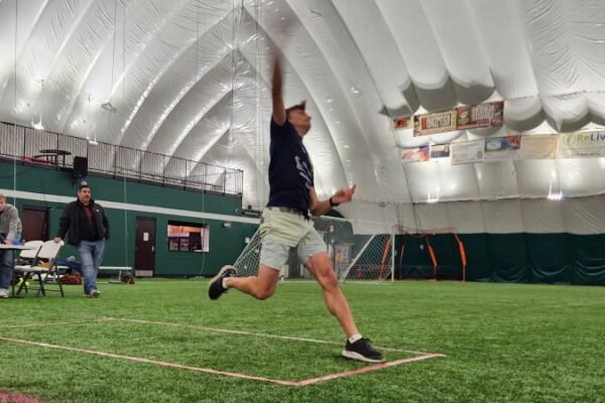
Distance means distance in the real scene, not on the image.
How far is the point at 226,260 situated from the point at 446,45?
50.6 feet

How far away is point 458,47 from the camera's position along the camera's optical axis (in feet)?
75.5

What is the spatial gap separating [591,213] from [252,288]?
93.6 feet

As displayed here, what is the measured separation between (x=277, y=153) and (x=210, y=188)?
29.8m

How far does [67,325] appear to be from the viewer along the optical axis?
6332 millimetres

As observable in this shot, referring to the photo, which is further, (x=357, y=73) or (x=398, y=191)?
(x=398, y=191)

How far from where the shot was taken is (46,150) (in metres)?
23.3

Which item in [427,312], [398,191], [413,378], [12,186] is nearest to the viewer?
[413,378]

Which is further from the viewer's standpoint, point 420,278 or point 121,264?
point 420,278

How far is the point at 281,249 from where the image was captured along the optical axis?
15.0ft

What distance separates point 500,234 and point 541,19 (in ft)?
48.1

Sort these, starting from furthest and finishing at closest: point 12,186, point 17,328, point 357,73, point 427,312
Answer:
point 357,73 > point 12,186 > point 427,312 > point 17,328

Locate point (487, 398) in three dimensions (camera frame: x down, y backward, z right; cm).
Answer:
(104, -332, 97)

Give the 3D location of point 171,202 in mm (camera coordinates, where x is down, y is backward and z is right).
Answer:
(23, -29266, -6046)

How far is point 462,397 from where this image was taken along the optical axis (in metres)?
3.32

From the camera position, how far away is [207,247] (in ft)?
102

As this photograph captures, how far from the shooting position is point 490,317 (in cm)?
867

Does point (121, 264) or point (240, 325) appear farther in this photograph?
point (121, 264)

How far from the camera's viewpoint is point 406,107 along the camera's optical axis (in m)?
27.3

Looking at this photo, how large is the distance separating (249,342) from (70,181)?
2114cm

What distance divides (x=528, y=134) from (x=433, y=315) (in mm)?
19319

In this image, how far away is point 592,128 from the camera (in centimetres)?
2520

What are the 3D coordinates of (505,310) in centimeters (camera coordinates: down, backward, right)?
(176, -1017, 327)
